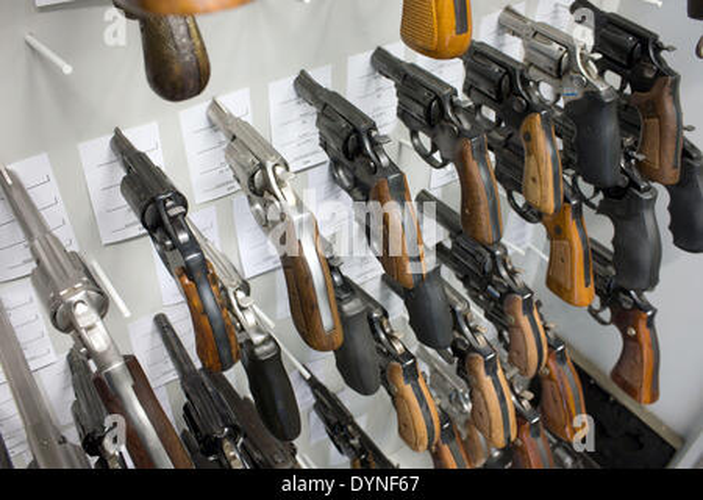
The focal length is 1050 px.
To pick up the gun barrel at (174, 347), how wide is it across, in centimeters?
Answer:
Roughly 1.6 centimeters.
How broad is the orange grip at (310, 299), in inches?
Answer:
Roughly 1.4 inches.
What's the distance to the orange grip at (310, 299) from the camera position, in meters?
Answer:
Roughly 0.835 meters.
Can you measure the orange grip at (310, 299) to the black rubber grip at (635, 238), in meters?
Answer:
Roughly 0.347 meters.
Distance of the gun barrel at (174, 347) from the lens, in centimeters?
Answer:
Roughly 94.9 centimeters.
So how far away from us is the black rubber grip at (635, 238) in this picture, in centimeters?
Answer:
Roughly 99.6 centimeters.
